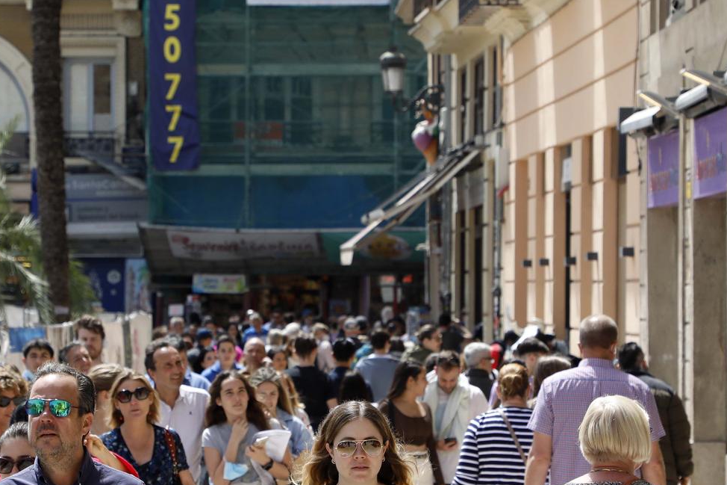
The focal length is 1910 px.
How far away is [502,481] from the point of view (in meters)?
9.28

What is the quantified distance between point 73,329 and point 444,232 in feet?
56.2

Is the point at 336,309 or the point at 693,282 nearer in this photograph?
the point at 693,282

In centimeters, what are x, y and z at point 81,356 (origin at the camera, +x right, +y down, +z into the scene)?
(-189, 76, 1272)

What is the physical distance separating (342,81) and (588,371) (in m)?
39.4

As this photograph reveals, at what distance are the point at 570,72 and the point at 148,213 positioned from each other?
2507cm

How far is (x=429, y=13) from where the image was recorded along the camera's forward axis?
32.3m

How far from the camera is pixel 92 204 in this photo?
48370 mm

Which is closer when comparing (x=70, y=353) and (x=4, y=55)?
(x=70, y=353)

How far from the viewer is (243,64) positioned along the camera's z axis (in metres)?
47.6

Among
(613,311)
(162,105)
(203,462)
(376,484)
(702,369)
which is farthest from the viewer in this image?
(162,105)

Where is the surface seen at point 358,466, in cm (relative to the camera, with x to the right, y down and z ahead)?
(-2, 74, 628)

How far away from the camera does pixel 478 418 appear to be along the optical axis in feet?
30.8

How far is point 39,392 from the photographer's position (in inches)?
229

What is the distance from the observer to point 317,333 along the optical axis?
84.2ft

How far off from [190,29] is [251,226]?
5078mm

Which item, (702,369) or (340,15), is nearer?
(702,369)

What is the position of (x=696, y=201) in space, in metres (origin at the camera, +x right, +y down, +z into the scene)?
(2.95, -0.36, 17.07)

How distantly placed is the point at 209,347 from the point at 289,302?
2374 cm

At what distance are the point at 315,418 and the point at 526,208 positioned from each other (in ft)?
38.0

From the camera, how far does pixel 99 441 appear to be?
816 centimetres

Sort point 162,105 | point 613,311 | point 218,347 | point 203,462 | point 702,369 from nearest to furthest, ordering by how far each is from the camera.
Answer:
1. point 203,462
2. point 702,369
3. point 613,311
4. point 218,347
5. point 162,105

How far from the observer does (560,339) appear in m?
23.6
